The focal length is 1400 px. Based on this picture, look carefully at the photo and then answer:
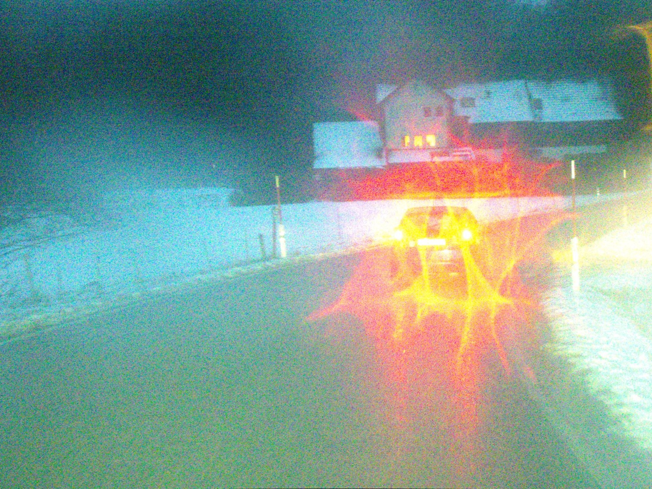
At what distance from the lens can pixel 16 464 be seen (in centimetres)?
852

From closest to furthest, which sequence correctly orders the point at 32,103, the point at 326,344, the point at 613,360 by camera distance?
the point at 613,360 < the point at 326,344 < the point at 32,103

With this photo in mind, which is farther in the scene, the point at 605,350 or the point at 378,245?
the point at 378,245

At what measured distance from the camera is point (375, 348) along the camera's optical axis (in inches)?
615

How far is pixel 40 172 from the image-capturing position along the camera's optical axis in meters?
34.4

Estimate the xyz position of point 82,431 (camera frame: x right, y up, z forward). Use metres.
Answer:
(-1.72, -1.31, 9.86)

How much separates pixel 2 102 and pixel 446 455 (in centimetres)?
2772

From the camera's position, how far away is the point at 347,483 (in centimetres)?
814

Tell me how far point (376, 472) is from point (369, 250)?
1716 cm

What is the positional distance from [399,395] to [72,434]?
134 inches

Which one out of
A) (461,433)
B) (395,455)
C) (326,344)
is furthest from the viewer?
(326,344)

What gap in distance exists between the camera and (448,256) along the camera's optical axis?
25.4m

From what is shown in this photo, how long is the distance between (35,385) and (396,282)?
13.7 m

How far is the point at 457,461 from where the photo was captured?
8.94 metres

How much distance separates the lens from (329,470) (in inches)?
335

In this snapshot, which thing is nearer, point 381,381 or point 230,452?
point 230,452

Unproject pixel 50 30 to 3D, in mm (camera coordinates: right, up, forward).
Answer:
(-7528, 5792, 38153)

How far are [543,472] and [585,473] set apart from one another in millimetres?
254

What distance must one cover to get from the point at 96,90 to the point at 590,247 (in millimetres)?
17260

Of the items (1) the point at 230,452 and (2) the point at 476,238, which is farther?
(2) the point at 476,238

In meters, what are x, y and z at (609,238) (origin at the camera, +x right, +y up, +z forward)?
(4.83, 0.10, 23.81)

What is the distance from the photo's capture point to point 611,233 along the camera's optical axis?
2381 cm

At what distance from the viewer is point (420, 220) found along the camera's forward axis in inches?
1007
